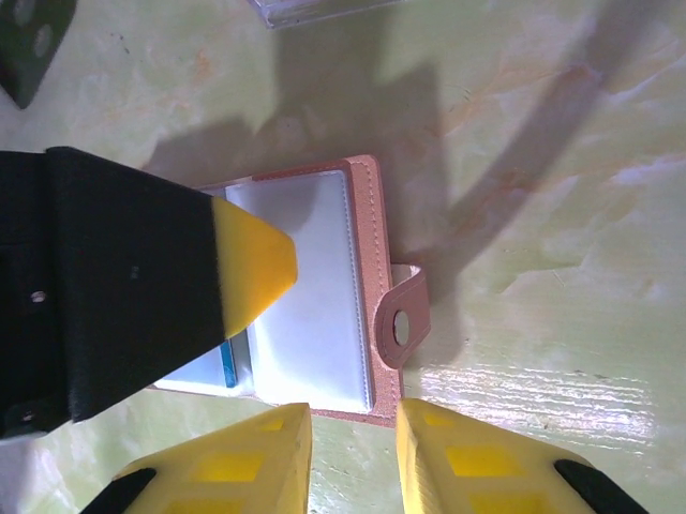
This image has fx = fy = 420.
Distance the end effector must still advance to draw level with the teal card @ [227, 365] (inches)? Leave out the unit.

3.3

Side of the teal card @ [227, 365] with respect to the end effector: left or right?

left

